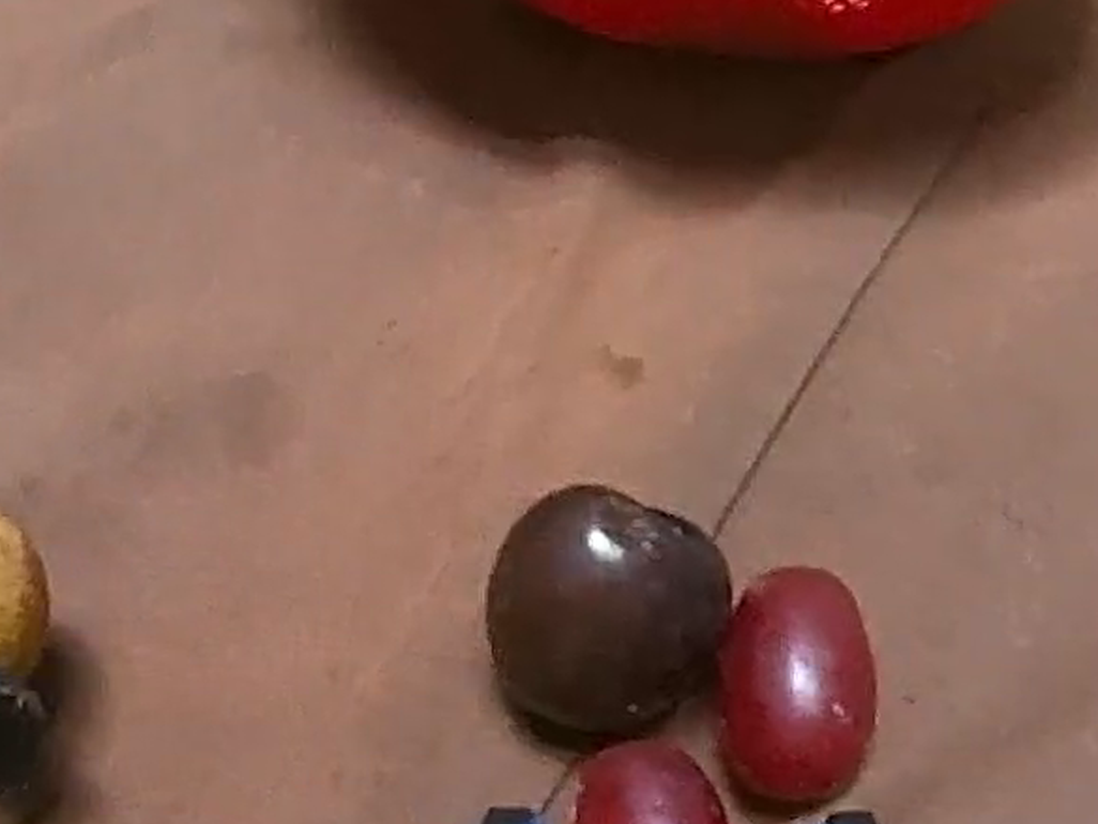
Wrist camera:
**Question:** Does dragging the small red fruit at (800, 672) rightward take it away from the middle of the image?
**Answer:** yes

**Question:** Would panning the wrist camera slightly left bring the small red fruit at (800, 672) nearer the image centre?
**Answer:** no

